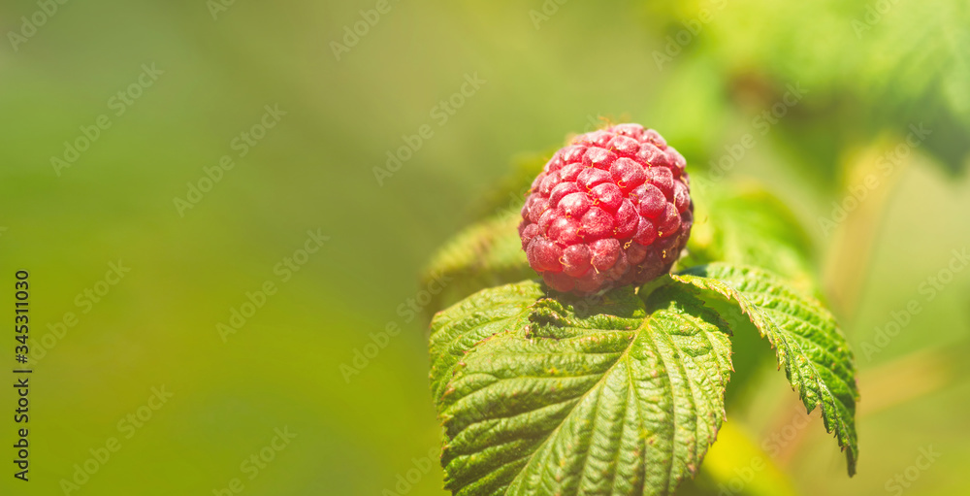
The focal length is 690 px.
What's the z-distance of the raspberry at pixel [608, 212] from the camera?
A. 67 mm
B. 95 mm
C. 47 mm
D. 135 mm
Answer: A
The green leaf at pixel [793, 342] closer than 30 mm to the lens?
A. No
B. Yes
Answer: A
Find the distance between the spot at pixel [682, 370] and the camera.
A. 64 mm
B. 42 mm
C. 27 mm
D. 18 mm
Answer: A
